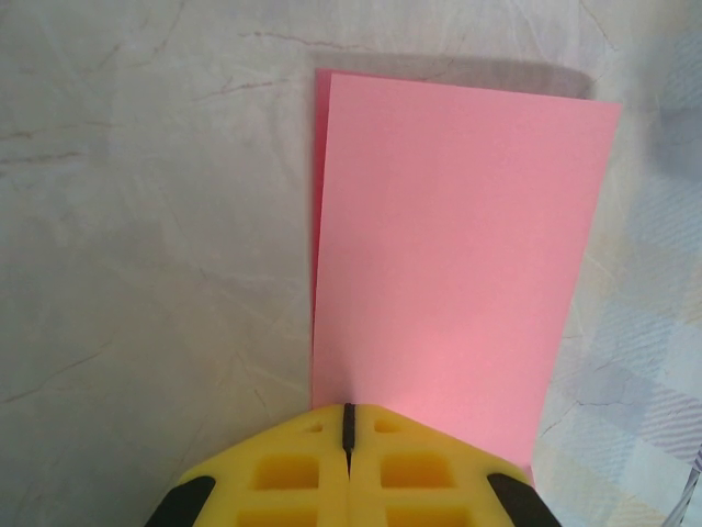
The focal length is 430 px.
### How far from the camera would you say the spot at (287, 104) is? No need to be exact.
About 7 centimeters

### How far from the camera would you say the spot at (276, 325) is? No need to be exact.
About 8 centimeters

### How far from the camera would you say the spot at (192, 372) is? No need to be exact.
About 7 centimeters

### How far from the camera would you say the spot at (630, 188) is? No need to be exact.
About 15 centimeters

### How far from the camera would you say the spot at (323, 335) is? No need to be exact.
About 8 centimeters

